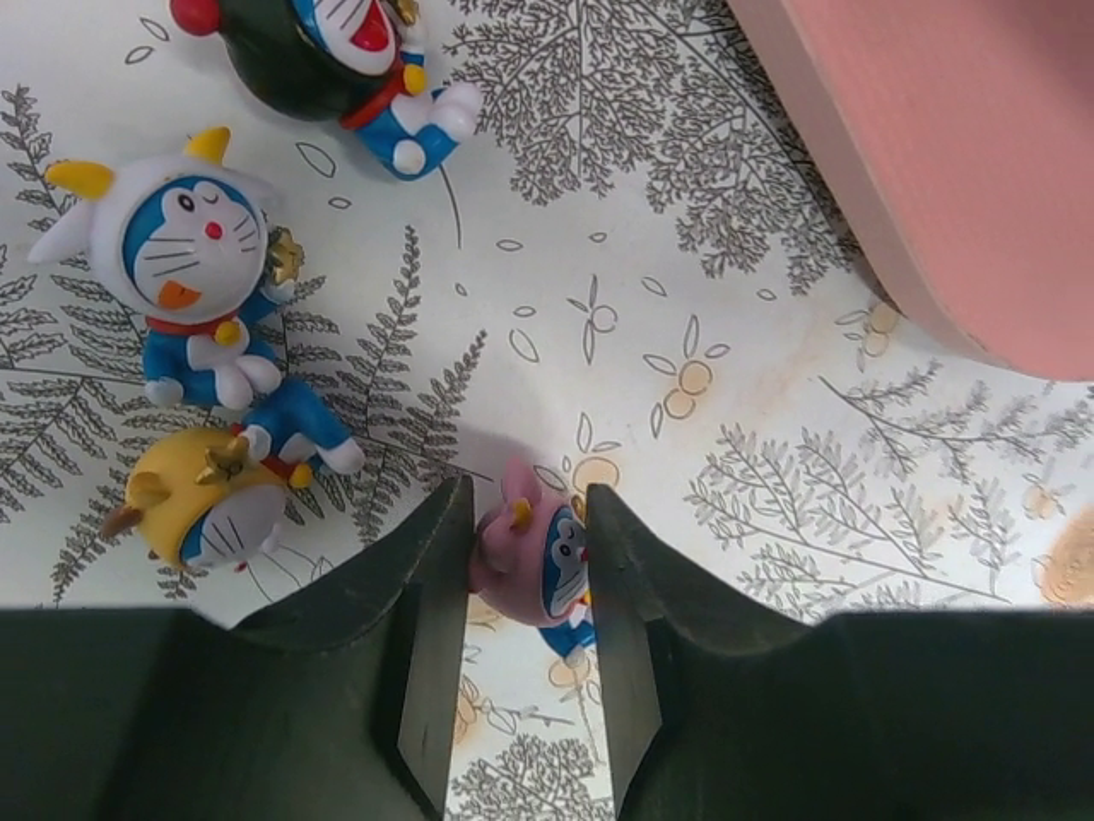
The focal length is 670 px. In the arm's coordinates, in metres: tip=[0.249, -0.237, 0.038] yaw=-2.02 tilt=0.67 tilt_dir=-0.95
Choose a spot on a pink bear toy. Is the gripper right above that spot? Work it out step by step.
Pink bear toy: pixel (530, 572)
Going straight down, the gripper lands at: (527, 497)
Offset right in the picture ≈ -0.002 m
Offset up in the picture ≈ -0.013 m
Picture right, in the arm's axes = (cos(yaw), sin(yaw)) = (cos(-2.02), sin(-2.02)) = (-0.434, -0.901)
Picture up, in the arm's axes = (-sin(yaw), cos(yaw)) = (0.901, -0.434)
Move = offset right * picture right + offset up * picture up = -0.002 * (-0.434, -0.901) + (-0.013) * (0.901, -0.434) = (-0.011, 0.007) m
Goal = tip + move = (0.249, -0.237) + (-0.011, 0.007) = (0.238, -0.230) m
Distance to move = sqrt((-0.011)^2 + 0.007^2) = 0.013 m
Lined up (within 0.02 m)? 0.013 < 0.02, so yes
